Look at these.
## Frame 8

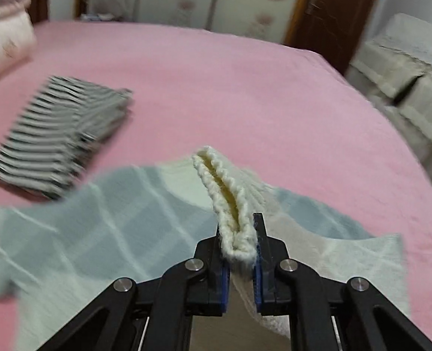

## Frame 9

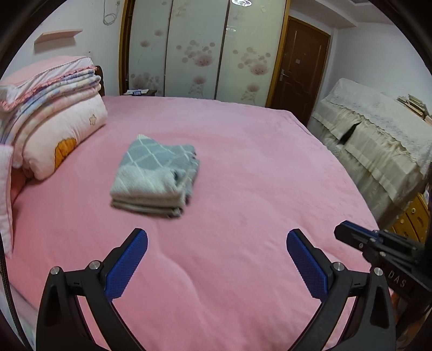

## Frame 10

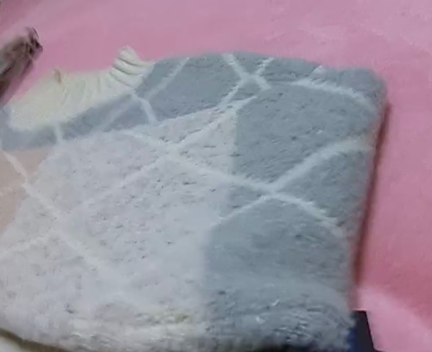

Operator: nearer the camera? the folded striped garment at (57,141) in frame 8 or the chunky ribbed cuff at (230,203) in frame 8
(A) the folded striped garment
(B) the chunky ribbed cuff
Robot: B
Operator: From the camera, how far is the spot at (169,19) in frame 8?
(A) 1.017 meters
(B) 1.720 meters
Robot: B
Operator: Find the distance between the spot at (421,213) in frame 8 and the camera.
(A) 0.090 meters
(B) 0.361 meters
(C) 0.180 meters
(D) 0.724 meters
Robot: B
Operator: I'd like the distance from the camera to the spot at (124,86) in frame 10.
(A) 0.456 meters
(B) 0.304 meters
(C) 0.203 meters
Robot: B
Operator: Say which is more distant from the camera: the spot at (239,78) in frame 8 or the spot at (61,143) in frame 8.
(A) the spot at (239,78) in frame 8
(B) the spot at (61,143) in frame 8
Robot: A
